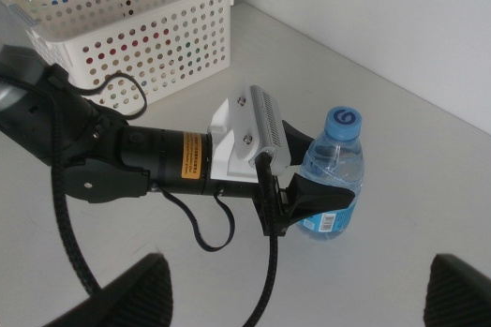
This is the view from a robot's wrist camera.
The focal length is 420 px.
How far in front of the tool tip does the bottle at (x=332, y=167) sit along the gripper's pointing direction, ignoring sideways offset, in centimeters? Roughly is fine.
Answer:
27 centimeters
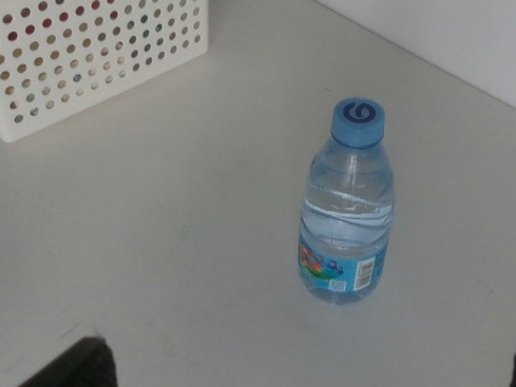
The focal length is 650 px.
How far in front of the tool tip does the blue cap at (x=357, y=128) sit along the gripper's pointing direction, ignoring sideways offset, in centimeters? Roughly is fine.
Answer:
27 centimeters
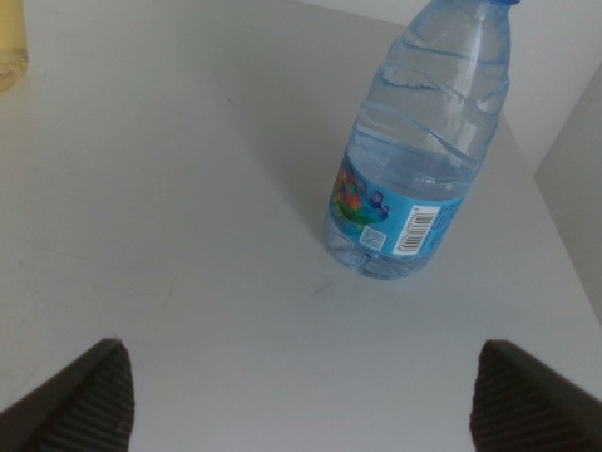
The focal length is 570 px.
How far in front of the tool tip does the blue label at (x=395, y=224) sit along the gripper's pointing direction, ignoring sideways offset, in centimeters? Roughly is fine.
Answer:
16 centimeters
